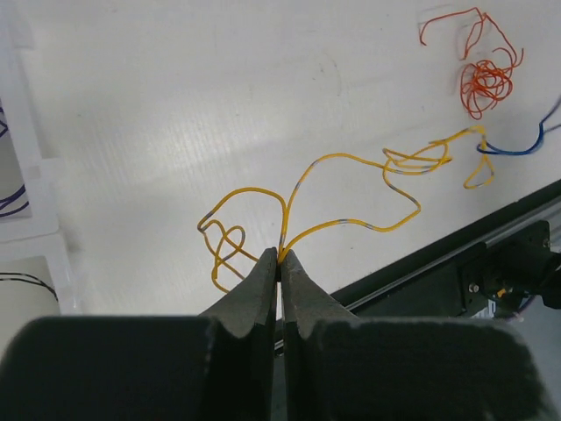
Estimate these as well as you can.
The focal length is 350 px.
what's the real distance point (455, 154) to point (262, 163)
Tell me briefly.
10.3 inches
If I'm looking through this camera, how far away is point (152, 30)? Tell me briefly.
It's roughly 10.5 inches from the lens.
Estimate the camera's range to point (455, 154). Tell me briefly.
That's 17.0 inches.
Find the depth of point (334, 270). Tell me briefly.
About 15.0 inches.
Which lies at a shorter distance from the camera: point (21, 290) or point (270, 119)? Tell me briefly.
That's point (21, 290).
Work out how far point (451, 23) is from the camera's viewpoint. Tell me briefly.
Maybe 15.5 inches.
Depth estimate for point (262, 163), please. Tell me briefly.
12.8 inches or so.
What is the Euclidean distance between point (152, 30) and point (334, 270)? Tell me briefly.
Around 11.2 inches.
